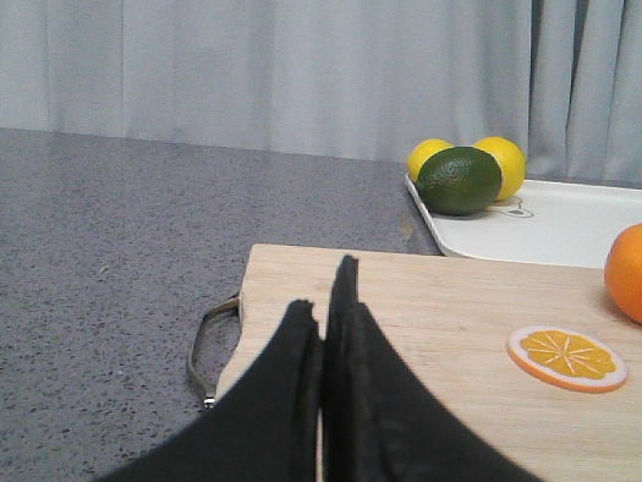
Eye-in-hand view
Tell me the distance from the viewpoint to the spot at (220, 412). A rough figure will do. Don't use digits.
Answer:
Seventy-nine millimetres
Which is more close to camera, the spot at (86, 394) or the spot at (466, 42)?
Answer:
The spot at (86, 394)
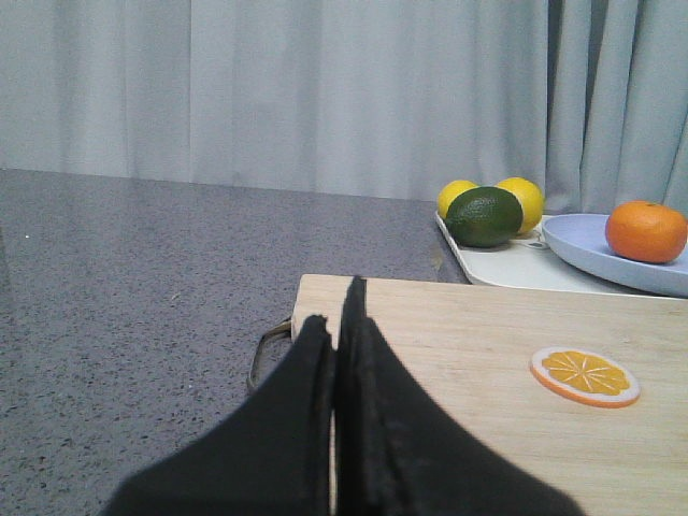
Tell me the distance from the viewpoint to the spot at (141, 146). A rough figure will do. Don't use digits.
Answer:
Seven hundred forty-three millimetres
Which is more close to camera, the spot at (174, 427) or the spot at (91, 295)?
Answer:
The spot at (174, 427)
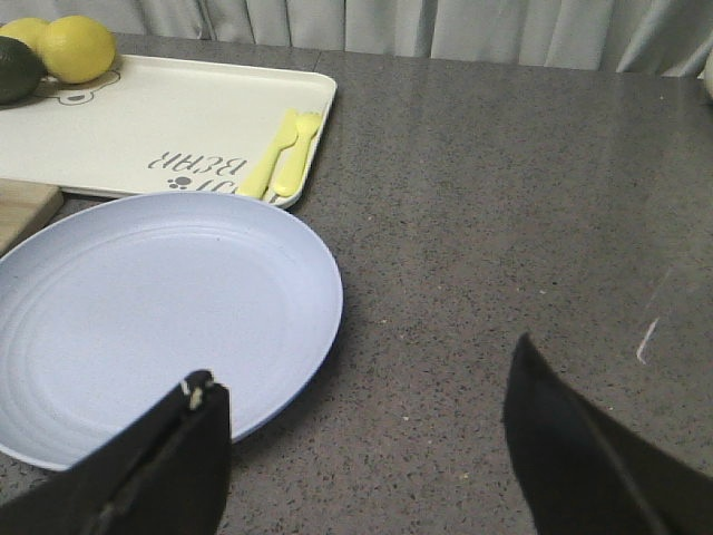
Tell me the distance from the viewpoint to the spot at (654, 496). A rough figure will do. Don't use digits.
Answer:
Sixty-seven millimetres
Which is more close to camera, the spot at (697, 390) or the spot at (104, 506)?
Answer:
The spot at (104, 506)
